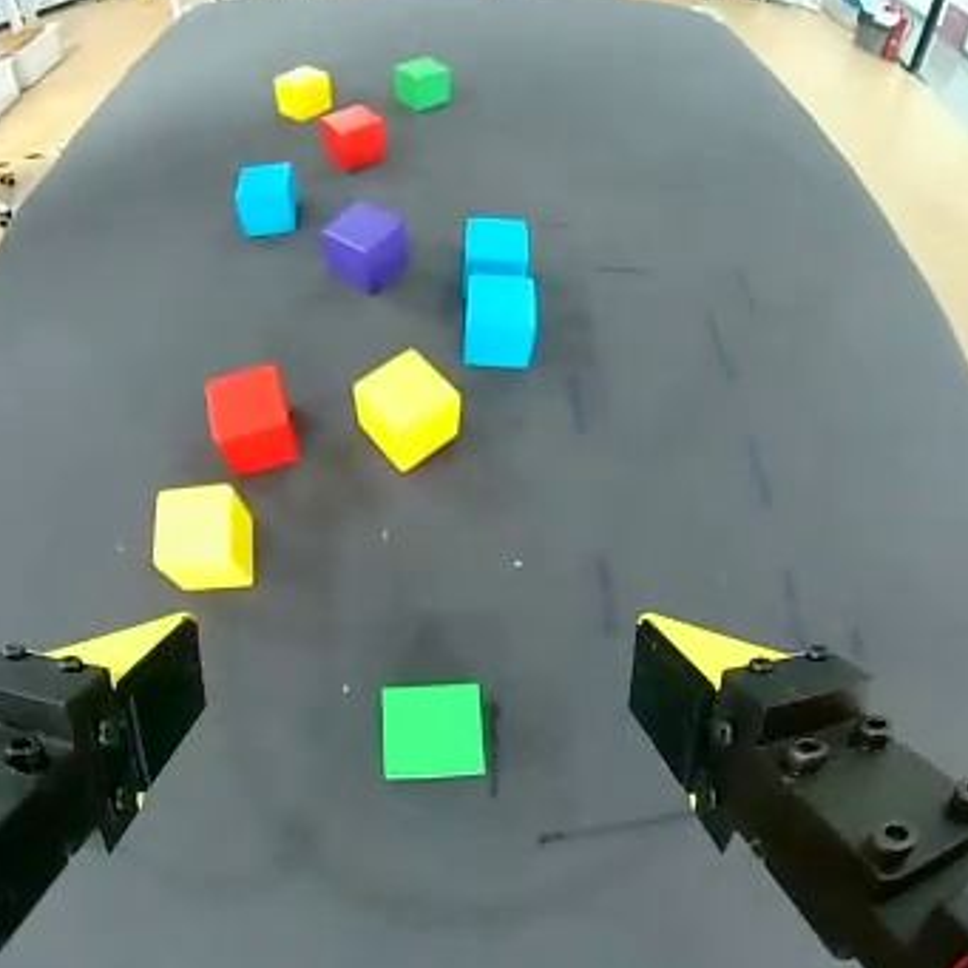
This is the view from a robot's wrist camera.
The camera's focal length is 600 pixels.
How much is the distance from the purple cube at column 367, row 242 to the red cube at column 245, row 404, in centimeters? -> roughly 10.3 centimeters
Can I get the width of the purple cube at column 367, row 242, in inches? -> roughly 1.7 inches
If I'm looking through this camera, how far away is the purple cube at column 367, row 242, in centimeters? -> roughly 27.9 centimeters
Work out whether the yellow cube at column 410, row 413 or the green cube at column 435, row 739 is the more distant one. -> the yellow cube
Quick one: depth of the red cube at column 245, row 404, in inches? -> roughly 8.9 inches
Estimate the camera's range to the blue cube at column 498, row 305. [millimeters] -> roughly 256 millimeters
